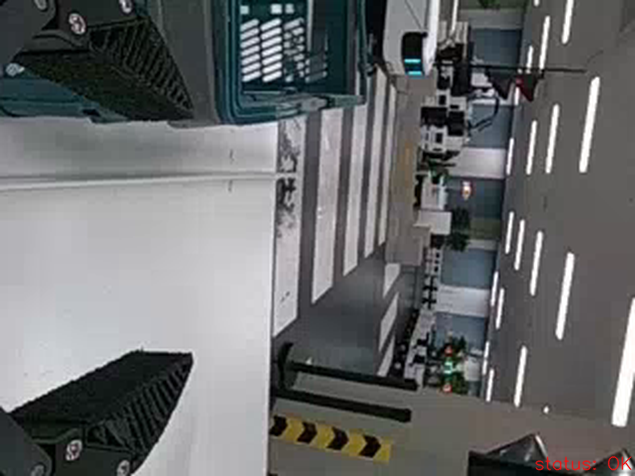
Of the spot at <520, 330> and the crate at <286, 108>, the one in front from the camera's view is the crate at <286, 108>.
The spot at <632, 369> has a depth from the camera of 3.54 m.
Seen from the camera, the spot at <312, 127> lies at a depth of 2.99 m.
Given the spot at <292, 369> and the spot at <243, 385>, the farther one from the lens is the spot at <292, 369>.
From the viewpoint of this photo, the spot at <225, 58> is 0.22 m away.
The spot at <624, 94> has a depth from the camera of 4.47 m.
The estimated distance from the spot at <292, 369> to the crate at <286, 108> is 2.84 m.
